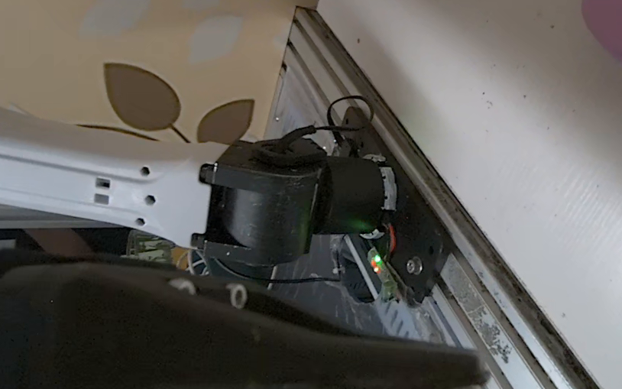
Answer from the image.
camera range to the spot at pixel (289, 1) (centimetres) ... 65.7
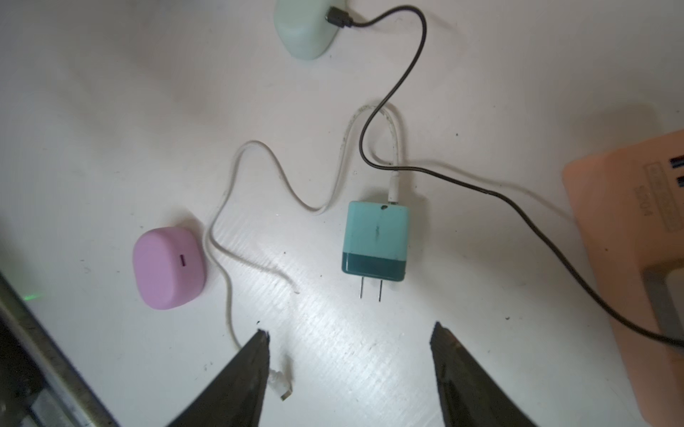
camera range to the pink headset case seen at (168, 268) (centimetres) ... 17.8
